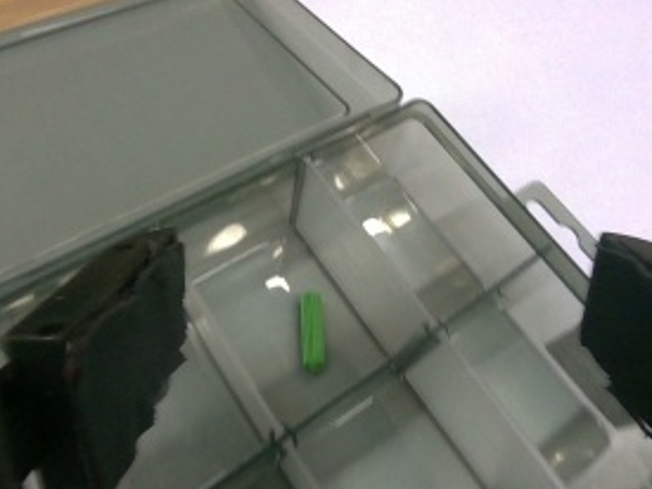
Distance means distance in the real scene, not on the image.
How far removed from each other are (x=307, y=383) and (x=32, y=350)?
10.9 cm

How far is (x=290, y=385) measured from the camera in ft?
0.534

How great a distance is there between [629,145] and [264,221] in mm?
170

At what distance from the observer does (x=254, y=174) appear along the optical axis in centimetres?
15.3

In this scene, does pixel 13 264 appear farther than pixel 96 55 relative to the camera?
No

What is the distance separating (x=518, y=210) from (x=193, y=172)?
112 mm

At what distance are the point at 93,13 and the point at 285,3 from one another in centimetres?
8.1

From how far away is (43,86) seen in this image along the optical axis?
197mm

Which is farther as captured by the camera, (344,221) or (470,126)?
(470,126)

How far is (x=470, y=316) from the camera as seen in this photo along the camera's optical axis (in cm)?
18.1

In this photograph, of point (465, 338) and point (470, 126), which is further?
point (470, 126)

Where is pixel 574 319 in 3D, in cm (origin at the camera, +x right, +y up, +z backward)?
(7.7, -2.3, -15.8)

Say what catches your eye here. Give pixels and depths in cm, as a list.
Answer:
- lid (58, 160): 18.2 cm
- small stick (311, 331): 16.8 cm

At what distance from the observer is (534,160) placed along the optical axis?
0.218 metres

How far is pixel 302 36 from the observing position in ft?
0.707

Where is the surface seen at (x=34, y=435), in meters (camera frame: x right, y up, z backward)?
(-0.037, -0.024, -0.065)

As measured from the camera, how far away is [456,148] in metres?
0.169

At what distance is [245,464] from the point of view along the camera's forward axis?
0.144 metres
